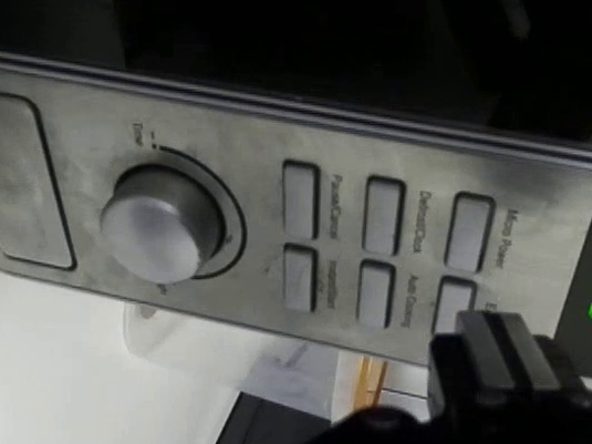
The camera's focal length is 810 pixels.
- In the camera's image, would moving the round knob straight to the left head it toward the button at <470, 205>?
- No
- To crop this photo so the round knob is cut out but the button at <470, 205> stays in, which side should be trimmed: right or left?
- Left
